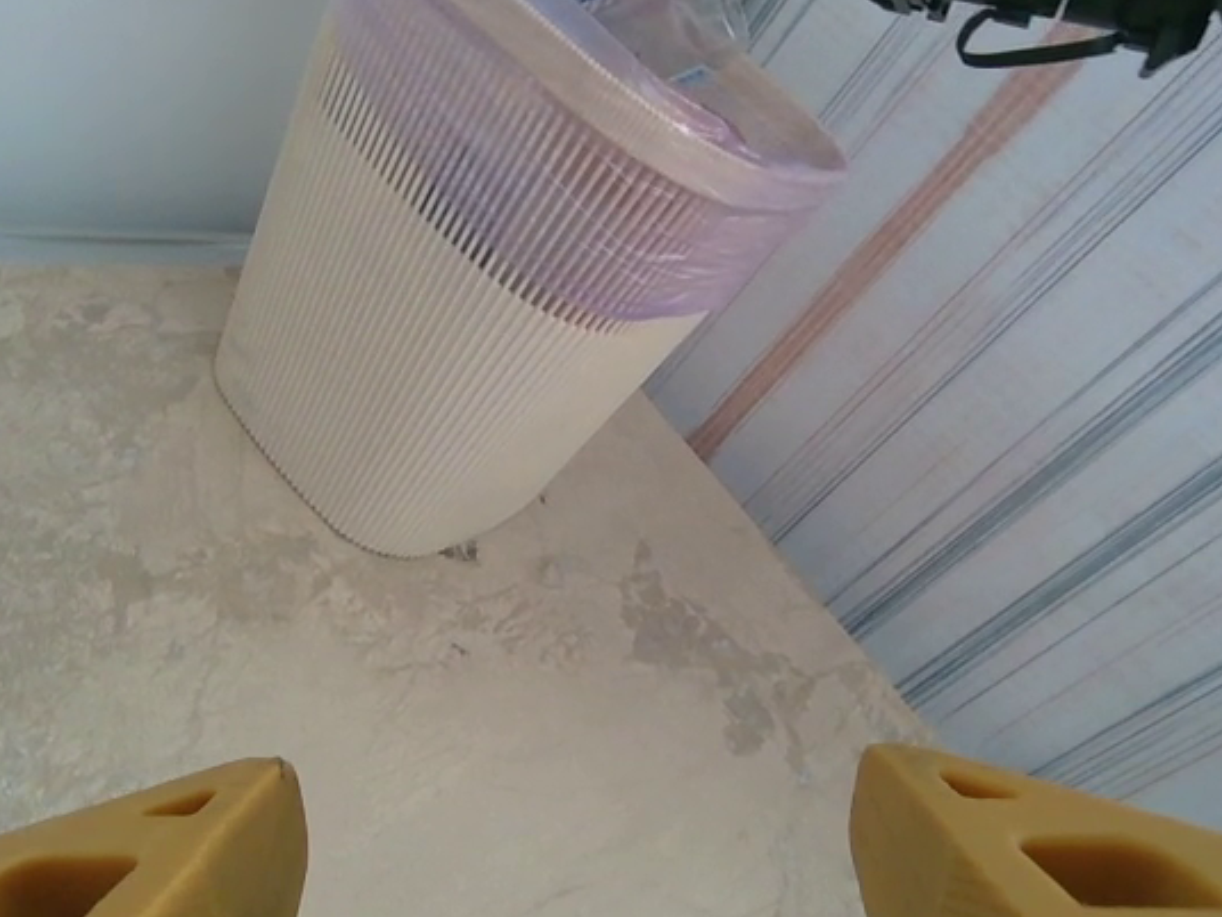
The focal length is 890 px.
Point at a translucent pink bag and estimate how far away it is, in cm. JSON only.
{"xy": [596, 151], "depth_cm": 35.4}
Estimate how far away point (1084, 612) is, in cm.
69.6
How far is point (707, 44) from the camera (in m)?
0.541
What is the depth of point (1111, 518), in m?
0.675
